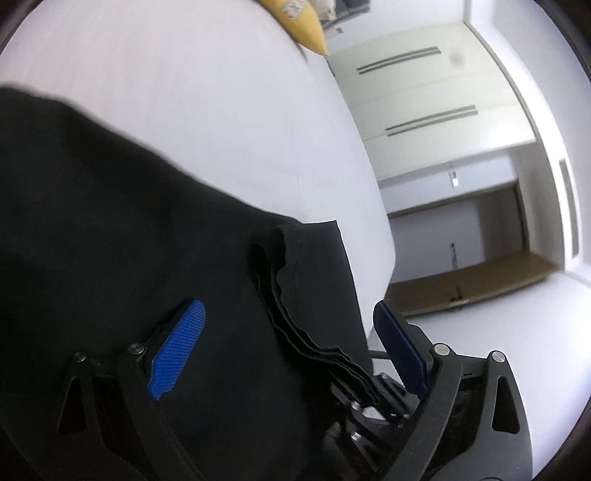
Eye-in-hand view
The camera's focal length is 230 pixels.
> Is it more than 3.2m from the camera to the spot at pixel x=446, y=130?
Nope.
> Is the spot at pixel x=465, y=308 further back in the scene than the spot at pixel x=380, y=78?
Nope.
> Estimate the depth separation of the spot at pixel x=422, y=157 relative to the spot at pixel x=264, y=350.
1.66m.
> what's the real distance the spot at pixel x=422, y=157 to the spot at pixel x=380, y=78
0.93m.
> If you measured straight from the spot at pixel x=264, y=350 to the spot at pixel x=112, y=310 with a ruler, what would you get?
0.12m.
